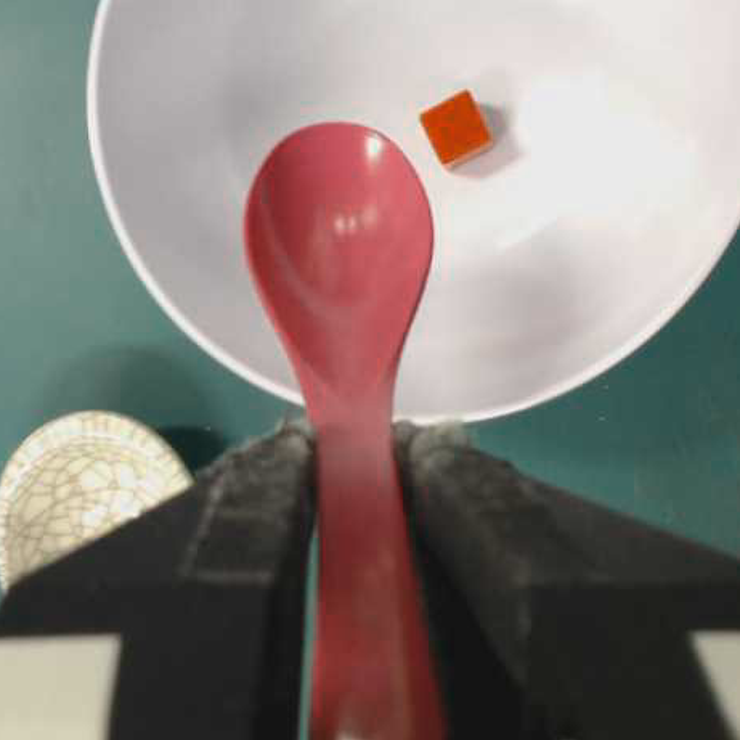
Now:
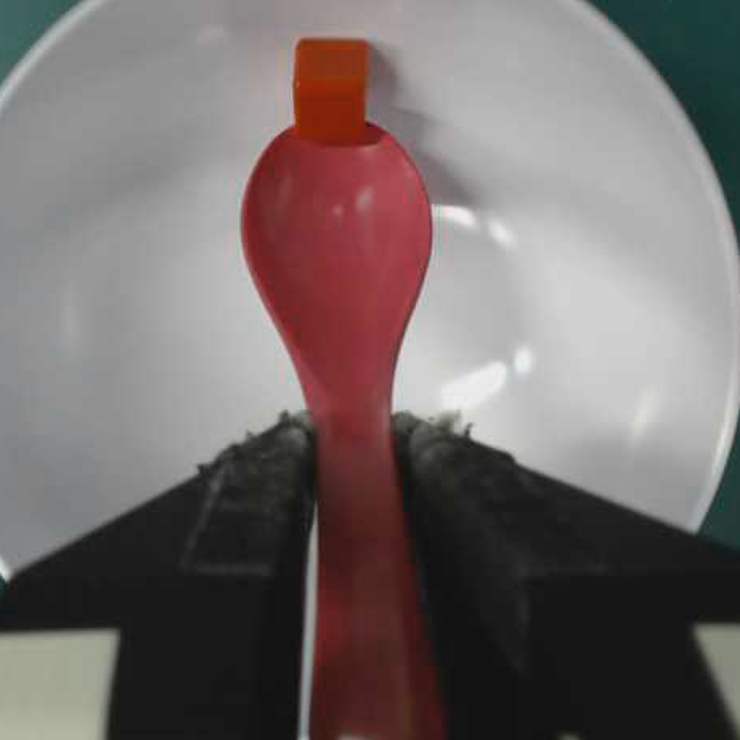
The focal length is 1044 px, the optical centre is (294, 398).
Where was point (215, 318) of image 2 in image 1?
[322, 108]
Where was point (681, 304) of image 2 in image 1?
[730, 44]
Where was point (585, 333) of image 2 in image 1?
[648, 99]
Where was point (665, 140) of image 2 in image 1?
out of view
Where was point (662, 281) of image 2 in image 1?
[714, 30]
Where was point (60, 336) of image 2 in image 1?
[191, 104]
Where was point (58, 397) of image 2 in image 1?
[187, 155]
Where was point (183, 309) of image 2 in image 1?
[295, 98]
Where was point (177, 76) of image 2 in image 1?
out of view
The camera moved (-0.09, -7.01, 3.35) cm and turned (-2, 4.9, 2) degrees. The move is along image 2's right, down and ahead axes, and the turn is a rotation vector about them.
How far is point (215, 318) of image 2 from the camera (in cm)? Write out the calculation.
Same point in image 1: (322, 108)
Lens distortion: small
Without the rotation = (322, 108) rotated by (2, -4.9, -2) degrees = (222, 69)
Shift in y = 69 − 318 = -249 px
Pixels from centre = 69 − 398 = -329 px
Depth = (focal length × move down − pixels from centre × move ahead) ÷ shift = (1044 × (-7.01) − (-329) × 3.35) ÷ (-249) = (-7318.44 − (-1102.15)) ÷ (-249) = -6216.29 ÷ (-249) = 25.0 cm
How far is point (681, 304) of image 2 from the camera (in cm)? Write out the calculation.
Same point in image 1: (730, 44)
Lens distortion: small
Without the rotation = (730, 44) rotated by (2, -4.9, -2) degrees = (620, 1)
Shift in y = 1 − 304 = -303 px
Pixels from centre = 1 − 398 = -397 px
Depth = (focal length × move down − pixels from centre × move ahead) ÷ shift = (1044 × (-7.01) − (-397) × 3.35) ÷ (-303) = (-7318.44 − (-1329.95)) ÷ (-303) = -5988.49 ÷ (-303) = 19.8 cm
